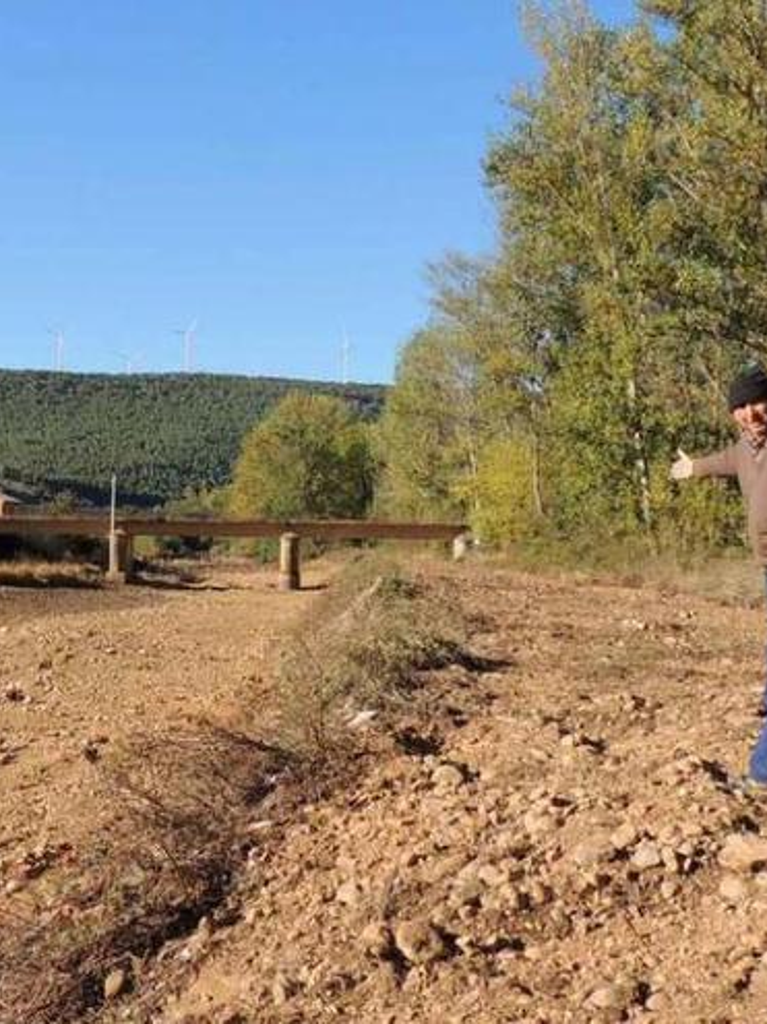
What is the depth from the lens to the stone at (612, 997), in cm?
343.4
